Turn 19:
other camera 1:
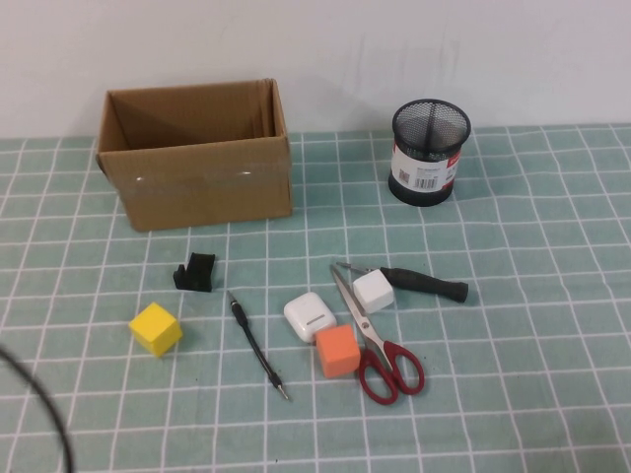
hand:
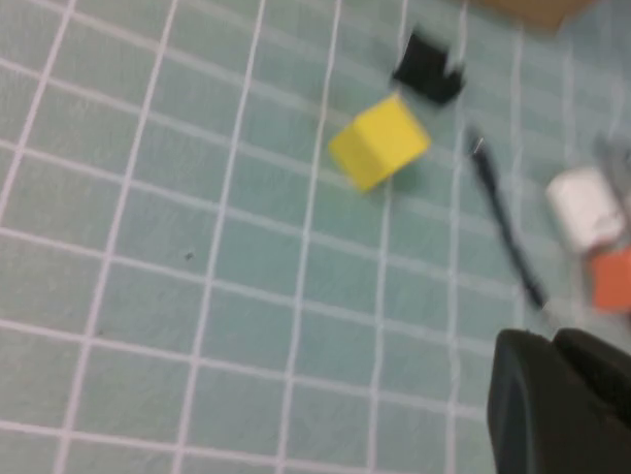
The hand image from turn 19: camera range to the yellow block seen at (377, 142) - 34.8cm
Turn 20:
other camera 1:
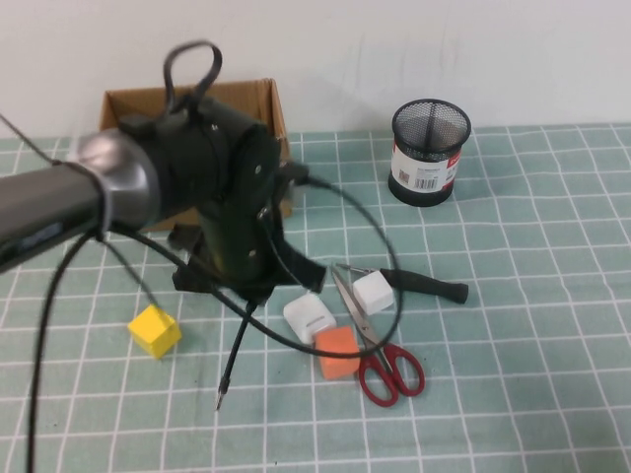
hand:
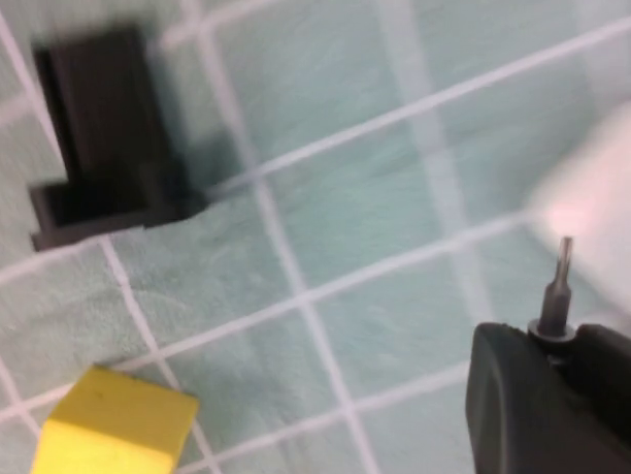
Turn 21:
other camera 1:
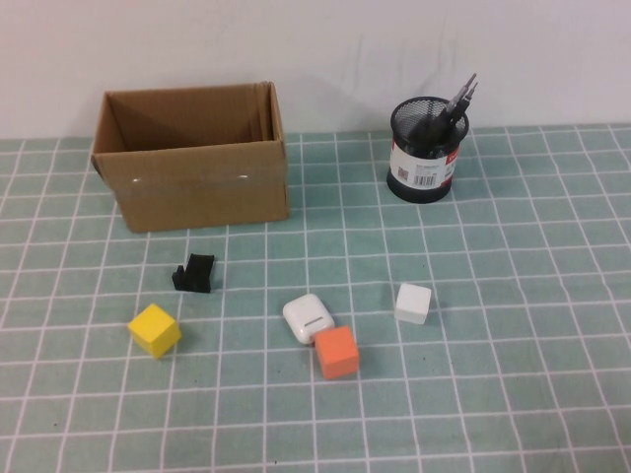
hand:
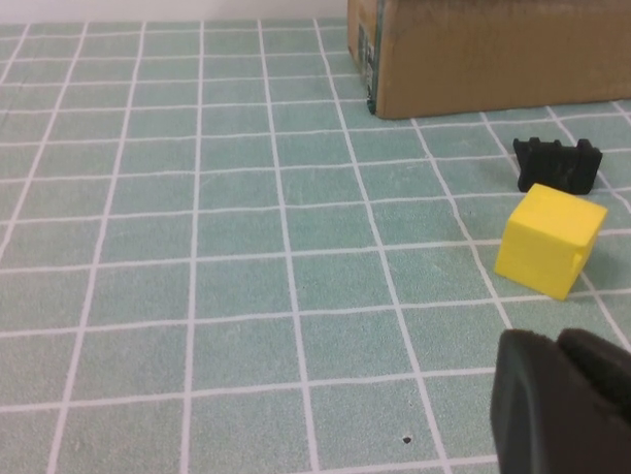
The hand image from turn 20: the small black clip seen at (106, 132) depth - 16.1cm
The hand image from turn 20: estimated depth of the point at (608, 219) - 16.9cm
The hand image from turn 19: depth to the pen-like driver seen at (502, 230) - 41.9cm
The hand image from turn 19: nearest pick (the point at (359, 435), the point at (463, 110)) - the point at (359, 435)
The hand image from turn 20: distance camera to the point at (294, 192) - 18.0cm
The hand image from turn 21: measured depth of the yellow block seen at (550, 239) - 29.7cm
